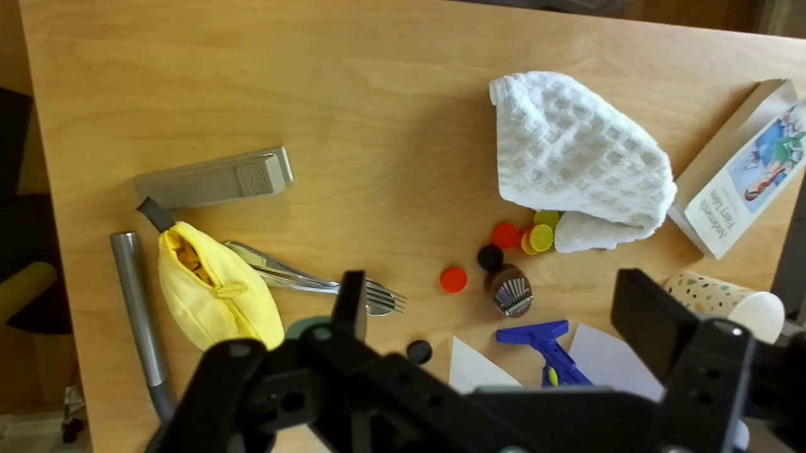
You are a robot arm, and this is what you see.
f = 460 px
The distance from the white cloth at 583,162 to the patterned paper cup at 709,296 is 288 mm.
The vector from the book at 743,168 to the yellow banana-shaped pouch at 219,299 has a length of 626 mm.
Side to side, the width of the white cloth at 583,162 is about 159 mm.
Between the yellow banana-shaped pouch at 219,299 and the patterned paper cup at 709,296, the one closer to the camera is the yellow banana-shaped pouch.
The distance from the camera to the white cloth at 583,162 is 458 mm.
